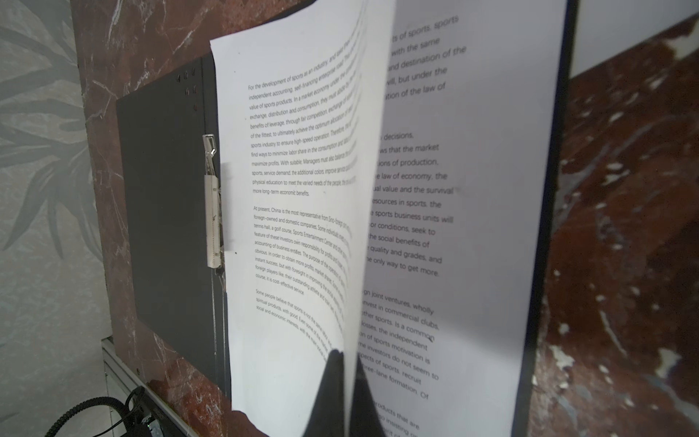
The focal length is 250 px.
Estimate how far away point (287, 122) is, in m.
0.169
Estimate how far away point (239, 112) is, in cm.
19.5
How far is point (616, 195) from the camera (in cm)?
8.7
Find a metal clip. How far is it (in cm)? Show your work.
Pixel: (212, 199)
Opposite edges: (209, 134), (214, 268)
Size in pixels = √((214 - 209)² + (268 - 134)²) = 134 px
Actual size ≈ 10.7 cm
Distance from the camera = focal length · actual size / size in pixels = 250 · 10.7 / 134 = 20.0 cm
